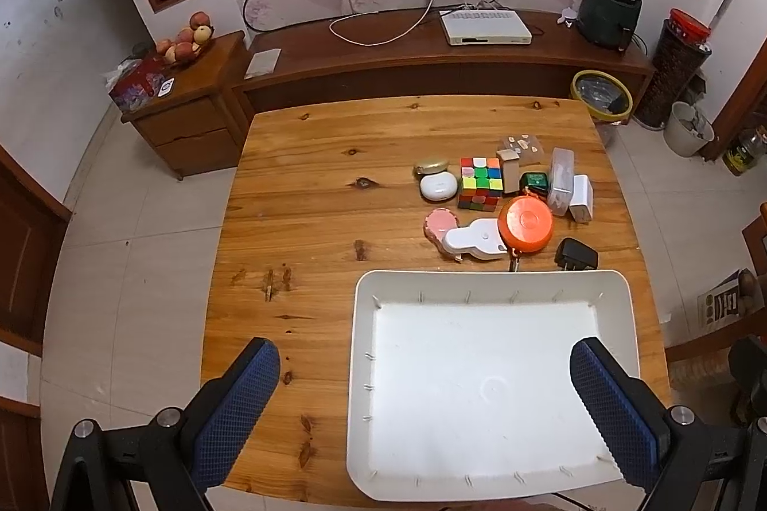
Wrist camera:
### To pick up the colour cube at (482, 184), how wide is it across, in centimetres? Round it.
about 6 centimetres

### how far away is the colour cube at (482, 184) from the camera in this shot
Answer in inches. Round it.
about 18 inches

